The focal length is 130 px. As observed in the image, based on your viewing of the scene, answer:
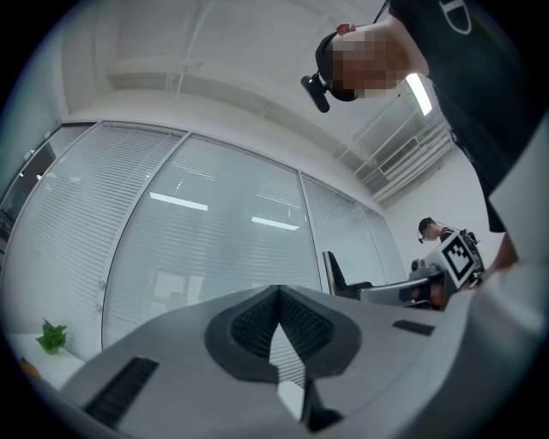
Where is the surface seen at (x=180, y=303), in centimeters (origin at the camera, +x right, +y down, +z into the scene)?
(-38.4, 34.1, 39.9)

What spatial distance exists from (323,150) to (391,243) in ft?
6.63

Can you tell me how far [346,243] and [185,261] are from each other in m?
1.19

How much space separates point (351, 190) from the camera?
177.0cm

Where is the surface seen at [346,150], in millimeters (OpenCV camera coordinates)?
(1334, -1301, 2106)

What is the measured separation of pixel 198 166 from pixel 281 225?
2.301 feet

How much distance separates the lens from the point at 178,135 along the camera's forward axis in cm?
84.2

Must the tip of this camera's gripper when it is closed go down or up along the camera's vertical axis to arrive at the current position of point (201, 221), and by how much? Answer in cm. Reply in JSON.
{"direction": "up", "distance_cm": 4.0}

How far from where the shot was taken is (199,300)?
44.2cm

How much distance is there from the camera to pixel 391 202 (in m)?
2.11

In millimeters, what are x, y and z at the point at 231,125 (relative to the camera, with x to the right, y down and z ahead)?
(-499, -1055, 1230)

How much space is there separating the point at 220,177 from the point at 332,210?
1050 mm

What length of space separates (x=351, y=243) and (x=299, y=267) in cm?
67.2

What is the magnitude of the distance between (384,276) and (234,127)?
2365 mm

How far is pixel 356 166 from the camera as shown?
7.777 feet

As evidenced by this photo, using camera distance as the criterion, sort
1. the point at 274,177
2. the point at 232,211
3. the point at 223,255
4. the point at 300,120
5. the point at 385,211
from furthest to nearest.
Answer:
the point at 385,211
the point at 300,120
the point at 274,177
the point at 232,211
the point at 223,255

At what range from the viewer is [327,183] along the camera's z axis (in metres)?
1.48

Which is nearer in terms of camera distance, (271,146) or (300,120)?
(271,146)

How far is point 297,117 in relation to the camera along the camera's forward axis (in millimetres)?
1762

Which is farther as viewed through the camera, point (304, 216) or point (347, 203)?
point (347, 203)

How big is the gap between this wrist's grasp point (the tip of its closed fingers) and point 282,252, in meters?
0.65

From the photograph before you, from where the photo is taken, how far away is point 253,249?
0.68 meters

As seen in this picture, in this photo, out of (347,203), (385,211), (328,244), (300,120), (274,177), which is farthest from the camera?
(385,211)

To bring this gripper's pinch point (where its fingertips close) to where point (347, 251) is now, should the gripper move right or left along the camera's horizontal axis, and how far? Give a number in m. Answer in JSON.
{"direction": "right", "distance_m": 0.615}

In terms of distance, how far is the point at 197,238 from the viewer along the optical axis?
570 millimetres

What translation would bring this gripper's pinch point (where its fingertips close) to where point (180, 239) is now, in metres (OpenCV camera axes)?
(-0.455, 0.044, 0.417)

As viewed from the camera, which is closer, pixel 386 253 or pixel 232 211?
pixel 232 211
